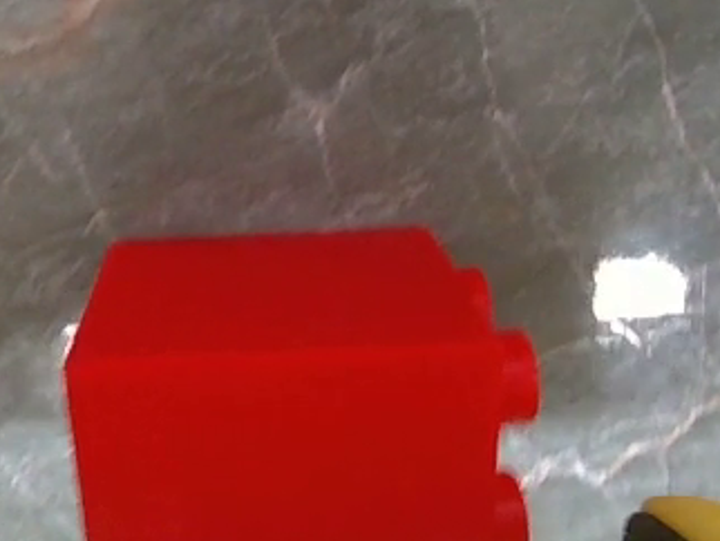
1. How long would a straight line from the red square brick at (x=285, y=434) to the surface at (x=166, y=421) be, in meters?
0.010 meters
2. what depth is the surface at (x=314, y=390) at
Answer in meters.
0.078 meters
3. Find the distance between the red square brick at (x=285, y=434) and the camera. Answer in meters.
0.078 meters
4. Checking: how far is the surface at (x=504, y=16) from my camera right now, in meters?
0.099 meters
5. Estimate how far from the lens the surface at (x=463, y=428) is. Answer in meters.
0.080 meters
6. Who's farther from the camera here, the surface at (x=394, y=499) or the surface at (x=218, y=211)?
The surface at (x=218, y=211)
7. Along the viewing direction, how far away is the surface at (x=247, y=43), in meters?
0.096 meters
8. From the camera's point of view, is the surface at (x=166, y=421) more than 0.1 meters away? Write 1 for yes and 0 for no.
0
